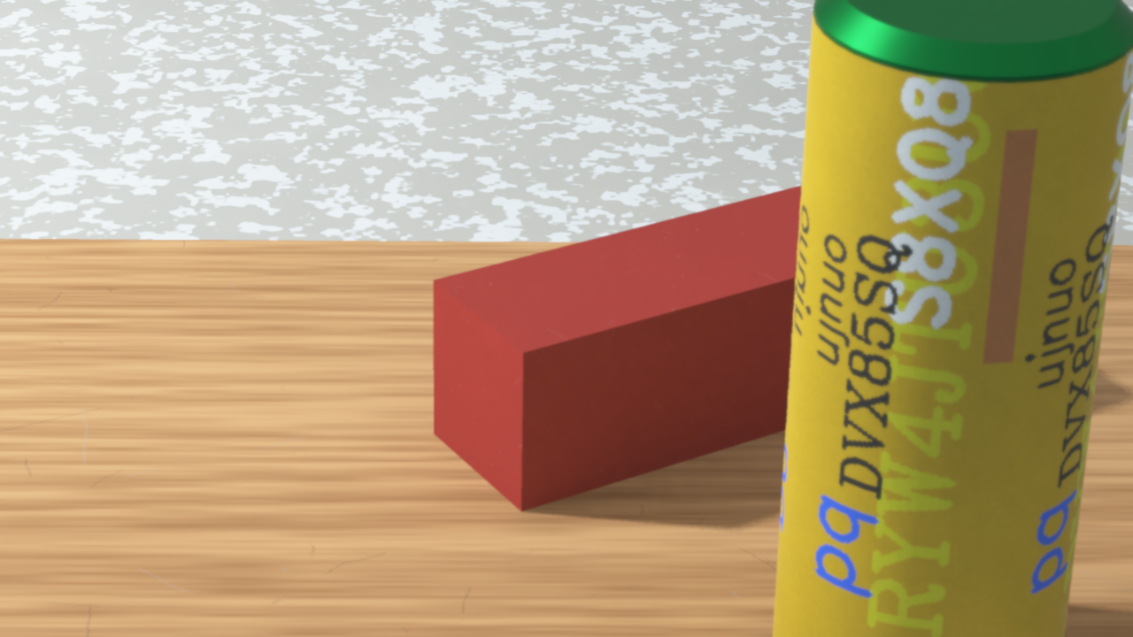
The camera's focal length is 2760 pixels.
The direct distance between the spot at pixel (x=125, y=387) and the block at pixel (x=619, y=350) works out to 12 cm.
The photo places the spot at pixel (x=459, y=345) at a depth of 57 cm.
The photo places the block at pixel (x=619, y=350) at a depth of 56 cm.
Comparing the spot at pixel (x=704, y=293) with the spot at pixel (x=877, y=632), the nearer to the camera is the spot at pixel (x=877, y=632).
